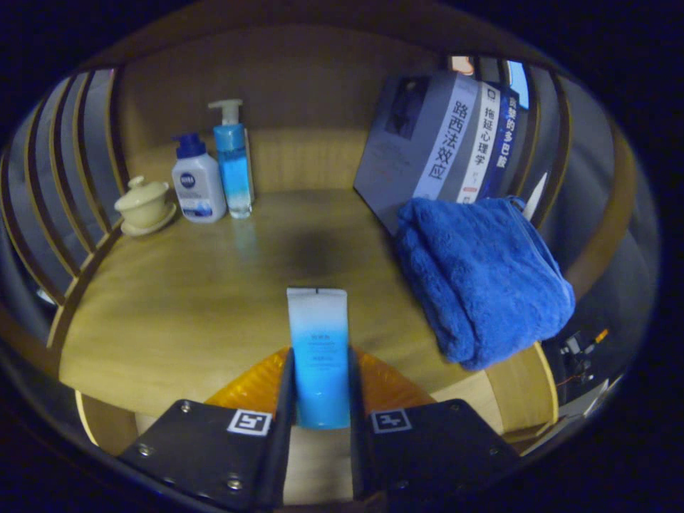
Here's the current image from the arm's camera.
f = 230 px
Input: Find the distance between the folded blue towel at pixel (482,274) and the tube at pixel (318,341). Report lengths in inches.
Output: 4.9 in
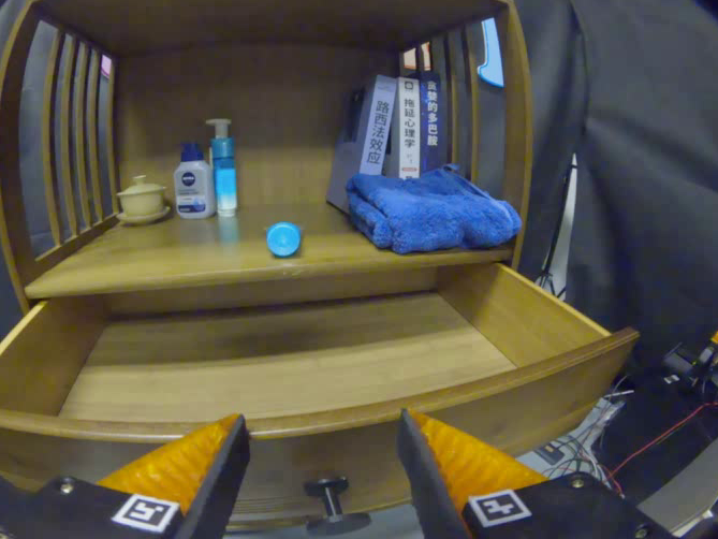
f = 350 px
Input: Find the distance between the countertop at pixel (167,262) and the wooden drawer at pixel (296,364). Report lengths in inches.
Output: 6.9 in
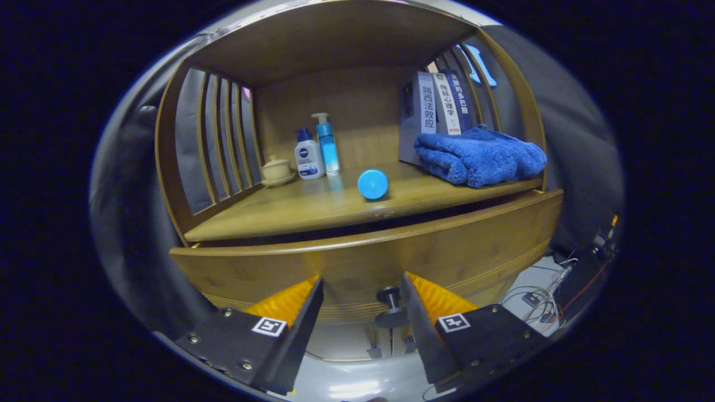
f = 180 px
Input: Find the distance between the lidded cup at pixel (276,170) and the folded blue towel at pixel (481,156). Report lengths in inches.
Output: 15.5 in
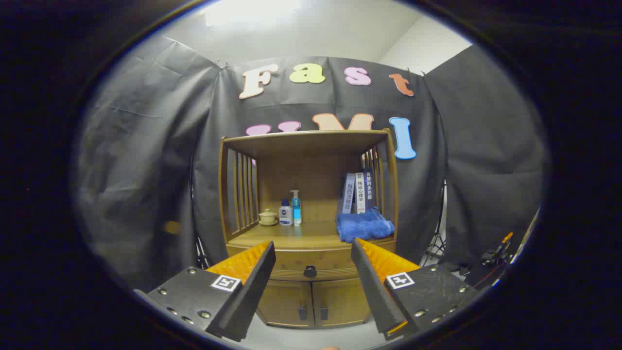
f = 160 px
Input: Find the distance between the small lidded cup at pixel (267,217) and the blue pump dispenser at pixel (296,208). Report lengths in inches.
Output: 5.4 in
